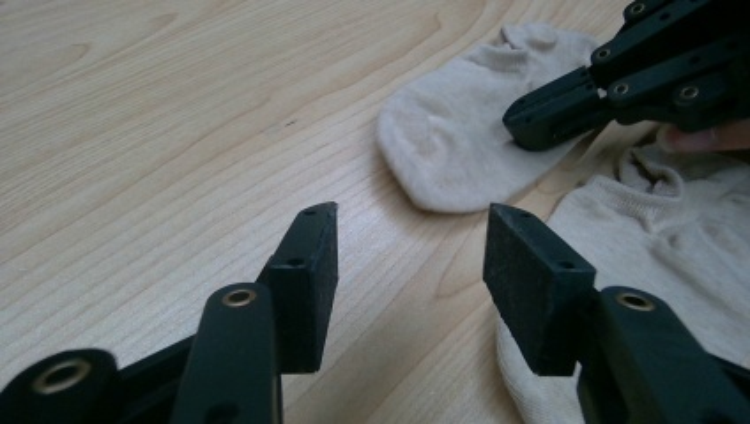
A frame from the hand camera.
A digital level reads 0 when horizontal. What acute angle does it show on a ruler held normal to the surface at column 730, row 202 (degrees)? 72
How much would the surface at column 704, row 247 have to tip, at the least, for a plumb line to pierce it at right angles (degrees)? 14
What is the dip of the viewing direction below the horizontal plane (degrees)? 56
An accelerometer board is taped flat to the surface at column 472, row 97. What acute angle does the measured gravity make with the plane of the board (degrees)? 80
